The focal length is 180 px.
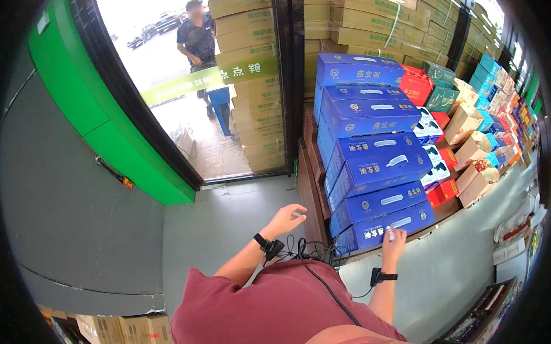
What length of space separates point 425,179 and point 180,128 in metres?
2.04

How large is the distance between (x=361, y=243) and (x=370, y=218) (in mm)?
98

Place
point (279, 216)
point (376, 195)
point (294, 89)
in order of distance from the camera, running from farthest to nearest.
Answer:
point (294, 89)
point (376, 195)
point (279, 216)

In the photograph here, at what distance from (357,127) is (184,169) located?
126.4 cm

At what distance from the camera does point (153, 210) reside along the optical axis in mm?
1350

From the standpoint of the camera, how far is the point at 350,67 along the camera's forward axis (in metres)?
0.56

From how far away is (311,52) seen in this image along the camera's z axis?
0.88m

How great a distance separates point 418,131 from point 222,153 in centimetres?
178.1

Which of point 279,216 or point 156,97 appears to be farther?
point 156,97

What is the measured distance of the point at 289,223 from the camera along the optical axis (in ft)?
1.76

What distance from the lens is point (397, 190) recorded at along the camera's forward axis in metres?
0.60

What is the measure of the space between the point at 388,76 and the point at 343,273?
4.871ft

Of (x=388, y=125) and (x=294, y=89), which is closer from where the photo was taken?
(x=388, y=125)

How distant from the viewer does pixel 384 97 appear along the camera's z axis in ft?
1.92

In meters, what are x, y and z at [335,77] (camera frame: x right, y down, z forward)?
(0.231, -0.360, 0.602)

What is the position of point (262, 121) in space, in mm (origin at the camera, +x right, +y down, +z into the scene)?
(-90, -354, 1246)

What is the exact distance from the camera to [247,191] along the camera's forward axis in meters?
1.70

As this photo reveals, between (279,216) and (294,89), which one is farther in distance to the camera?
(294,89)

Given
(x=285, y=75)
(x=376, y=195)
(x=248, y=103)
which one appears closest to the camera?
(x=376, y=195)

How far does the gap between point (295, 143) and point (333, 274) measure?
36.34 inches

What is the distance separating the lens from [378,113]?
0.54m

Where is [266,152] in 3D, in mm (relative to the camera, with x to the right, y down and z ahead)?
(-76, -167, 1521)

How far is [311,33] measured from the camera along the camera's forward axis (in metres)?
0.78
